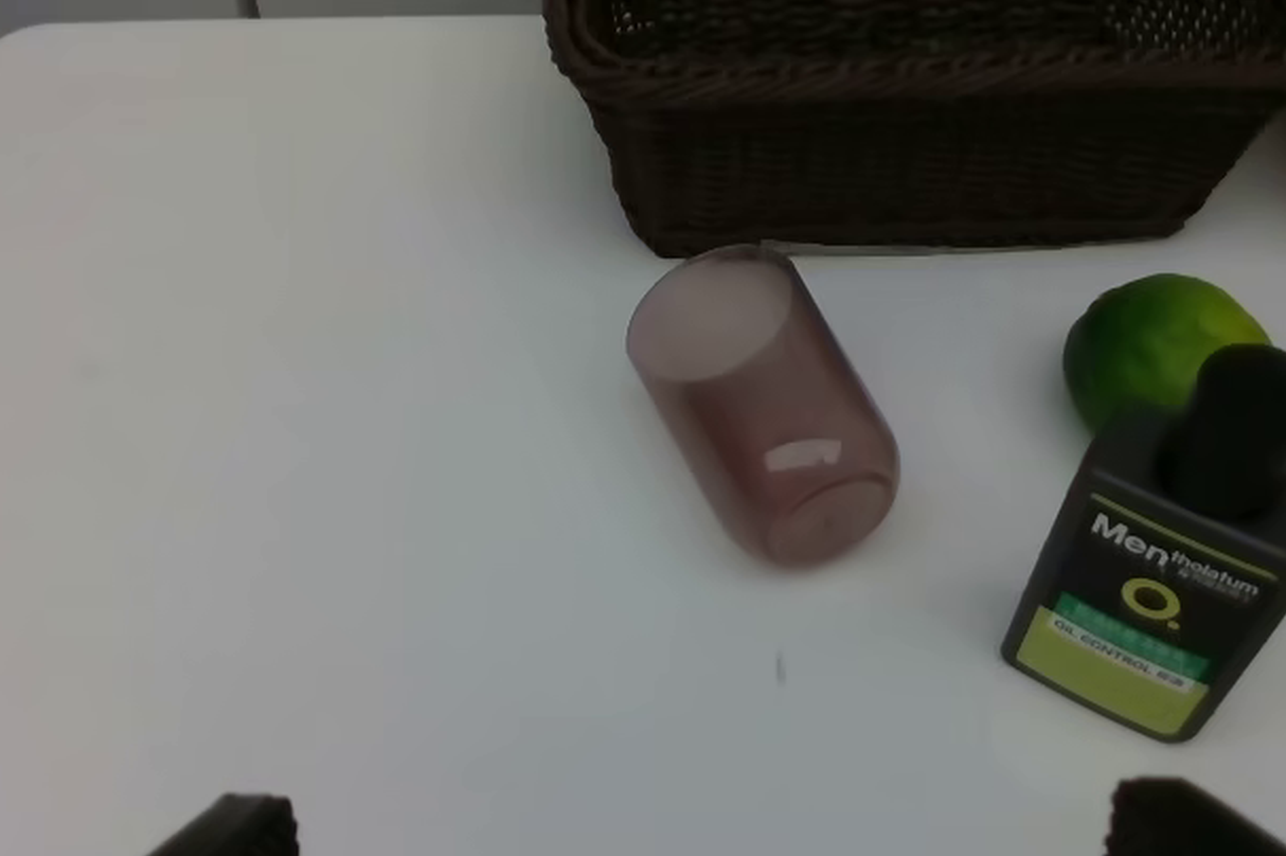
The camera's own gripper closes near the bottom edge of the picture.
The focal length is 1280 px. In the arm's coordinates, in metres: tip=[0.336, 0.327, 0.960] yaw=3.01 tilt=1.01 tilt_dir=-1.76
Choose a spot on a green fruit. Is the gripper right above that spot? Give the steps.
Green fruit: at (1162, 348)
Where the gripper would land: below the image
Offset right in the image ≈ 0.185 m
Offset up in the image ≈ 0.248 m
Image right, in the arm's axes = (cos(yaw), sin(yaw)) = (cos(3.01), sin(3.01)) = (-0.991, 0.131)
Image up, in the arm's axes = (-sin(yaw), cos(yaw)) = (-0.131, -0.991)
Move = offset right * image right + offset up * image up = 0.185 * (-0.991, 0.131) + 0.248 * (-0.131, -0.991) = (-0.216, -0.222) m
Goal = tip + move = (0.336, 0.327) + (-0.216, -0.222) = (0.120, 0.105) m
Length of the move = sqrt((-0.216)^2 + (-0.222)^2) = 0.310 m
Lined up (within 0.02 m)? 0.310 >= 0.02, so no
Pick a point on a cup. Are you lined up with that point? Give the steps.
Cup: at (765, 403)
Where the gripper would land: below the image
Offset right in the image ≈ 0.047 m
Offset up in the image ≈ 0.215 m
Image right, in the arm's axes = (cos(yaw), sin(yaw)) = (cos(3.01), sin(3.01)) = (-0.991, 0.131)
Image up, in the arm's axes = (-sin(yaw), cos(yaw)) = (-0.131, -0.991)
Move = offset right * image right + offset up * image up = 0.047 * (-0.991, 0.131) + 0.215 * (-0.131, -0.991) = (-0.075, -0.207) m
Goal = tip + move = (0.336, 0.327) + (-0.075, -0.207) = (0.261, 0.120) m
Length of the move = sqrt((-0.075)^2 + (-0.207)^2) = 0.220 m
Lined up (within 0.02 m)? 0.220 >= 0.02, so no
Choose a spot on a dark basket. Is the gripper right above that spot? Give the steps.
Dark basket: at (912, 128)
Where the gripper would land: below the image
Offset right in the image ≈ 0.105 m
Offset up in the image ≈ 0.337 m
Image right, in the arm's axes = (cos(yaw), sin(yaw)) = (cos(3.01), sin(3.01)) = (-0.991, 0.131)
Image up, in the arm's axes = (-sin(yaw), cos(yaw)) = (-0.131, -0.991)
Move = offset right * image right + offset up * image up = 0.105 * (-0.991, 0.131) + 0.337 * (-0.131, -0.991) = (-0.148, -0.320) m
Goal = tip + move = (0.336, 0.327) + (-0.148, -0.320) = (0.188, 0.007) m
Length of the move = sqrt((-0.148)^2 + (-0.320)^2) = 0.353 m
Lined up (within 0.02 m)? 0.353 >= 0.02, so no
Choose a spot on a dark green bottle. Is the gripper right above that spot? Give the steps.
Dark green bottle: at (1183, 571)
Where the gripper would land: below the image
Offset right in the image ≈ 0.148 m
Offset up in the image ≈ 0.134 m
Image right, in the arm's axes = (cos(yaw), sin(yaw)) = (cos(3.01), sin(3.01)) = (-0.991, 0.131)
Image up, in the arm's axes = (-sin(yaw), cos(yaw)) = (-0.131, -0.991)
Move = offset right * image right + offset up * image up = 0.148 * (-0.991, 0.131) + 0.134 * (-0.131, -0.991) = (-0.164, -0.113) m
Goal = tip + move = (0.336, 0.327) + (-0.164, -0.113) = (0.172, 0.214) m
Length of the move = sqrt((-0.164)^2 + (-0.113)^2) = 0.199 m
Lined up (within 0.02 m)? 0.199 >= 0.02, so no
